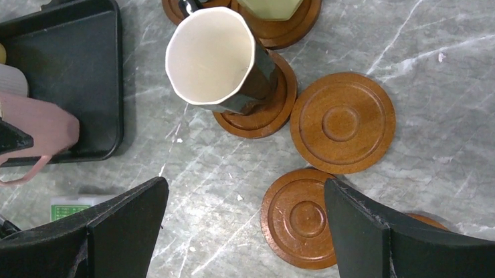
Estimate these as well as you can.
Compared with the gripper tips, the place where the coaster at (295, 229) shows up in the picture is lower.
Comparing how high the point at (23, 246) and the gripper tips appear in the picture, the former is lower.
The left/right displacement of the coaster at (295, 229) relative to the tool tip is 50 mm to the right.
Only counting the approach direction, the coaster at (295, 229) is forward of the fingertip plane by 58 mm.
